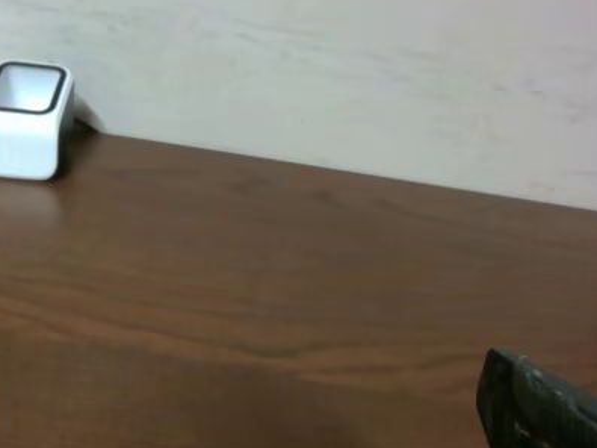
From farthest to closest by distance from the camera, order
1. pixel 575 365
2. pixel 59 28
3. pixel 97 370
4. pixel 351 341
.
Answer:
1. pixel 59 28
2. pixel 575 365
3. pixel 351 341
4. pixel 97 370

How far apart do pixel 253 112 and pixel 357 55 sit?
0.132m

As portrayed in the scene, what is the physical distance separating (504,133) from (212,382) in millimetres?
463

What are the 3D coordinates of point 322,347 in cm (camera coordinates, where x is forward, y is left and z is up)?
(35.0, -1.6, -8.6)

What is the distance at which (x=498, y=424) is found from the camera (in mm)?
96

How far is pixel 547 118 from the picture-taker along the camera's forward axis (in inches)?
23.46

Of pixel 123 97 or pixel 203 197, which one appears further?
pixel 123 97

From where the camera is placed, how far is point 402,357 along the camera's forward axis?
0.359m

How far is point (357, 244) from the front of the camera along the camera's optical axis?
478 mm

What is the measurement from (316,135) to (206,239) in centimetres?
22.6

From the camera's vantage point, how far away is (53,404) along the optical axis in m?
0.258

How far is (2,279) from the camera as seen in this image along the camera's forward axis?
0.330 m

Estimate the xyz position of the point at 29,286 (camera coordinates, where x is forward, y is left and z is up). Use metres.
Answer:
(0.331, 0.194, -0.046)

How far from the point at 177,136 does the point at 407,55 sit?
0.278 meters

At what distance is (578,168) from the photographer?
628 mm

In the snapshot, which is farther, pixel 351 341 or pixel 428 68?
pixel 428 68

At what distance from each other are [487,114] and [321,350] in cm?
37.7

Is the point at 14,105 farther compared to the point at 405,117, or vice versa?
the point at 405,117

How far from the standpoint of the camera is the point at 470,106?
584 mm

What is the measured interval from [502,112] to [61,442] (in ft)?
1.800

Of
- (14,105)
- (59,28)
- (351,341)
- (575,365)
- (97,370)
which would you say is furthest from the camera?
(59,28)

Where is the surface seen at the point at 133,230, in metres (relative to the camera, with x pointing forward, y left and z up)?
(0.419, 0.146, -0.006)

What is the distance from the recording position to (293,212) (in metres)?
0.504
